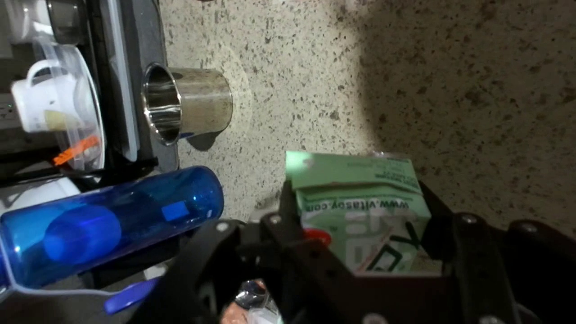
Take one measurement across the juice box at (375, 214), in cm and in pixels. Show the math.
Physical span ≈ 5.6 cm
Edge pixels: (297, 210), (430, 218)
Span in pixels = √((430 − 297)² + (218 − 210)²) = 133 px
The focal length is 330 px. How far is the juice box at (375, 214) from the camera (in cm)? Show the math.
Distance = focal length × physical span / span in pixels = 330 × 5.6 / 133 = 13.9 cm
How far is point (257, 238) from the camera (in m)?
0.120
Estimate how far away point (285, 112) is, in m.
0.359
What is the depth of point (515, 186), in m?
0.231
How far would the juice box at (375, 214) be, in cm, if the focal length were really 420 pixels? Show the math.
Distance = focal length × physical span / span in pixels = 420 × 5.6 / 133 = 17.7 cm
